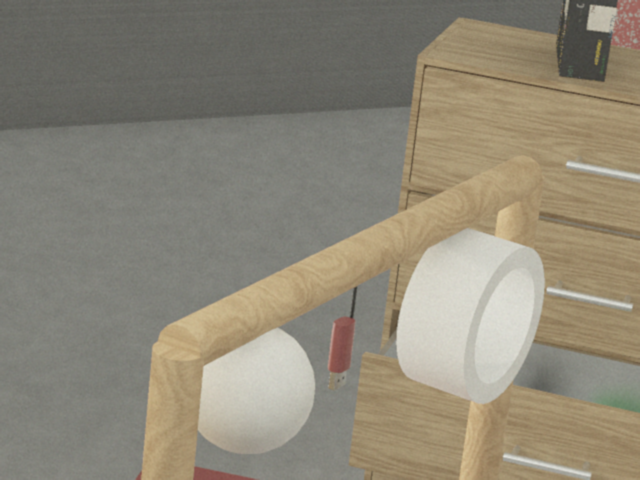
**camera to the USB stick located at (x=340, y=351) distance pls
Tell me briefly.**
Maybe 1.23 m.

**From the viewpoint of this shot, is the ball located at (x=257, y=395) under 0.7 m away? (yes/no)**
no

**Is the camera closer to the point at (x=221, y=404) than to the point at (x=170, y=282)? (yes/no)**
yes

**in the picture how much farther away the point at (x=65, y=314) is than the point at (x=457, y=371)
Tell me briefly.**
Approximately 2.53 m.

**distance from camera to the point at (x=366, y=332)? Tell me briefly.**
The point at (x=366, y=332) sits about 3.89 m away.

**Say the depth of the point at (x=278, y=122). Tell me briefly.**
The camera is 5.01 m from the point at (x=278, y=122).

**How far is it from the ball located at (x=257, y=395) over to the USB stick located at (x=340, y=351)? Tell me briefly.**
About 0.13 m apart.

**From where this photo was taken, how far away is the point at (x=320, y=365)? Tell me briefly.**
Around 3.73 m.

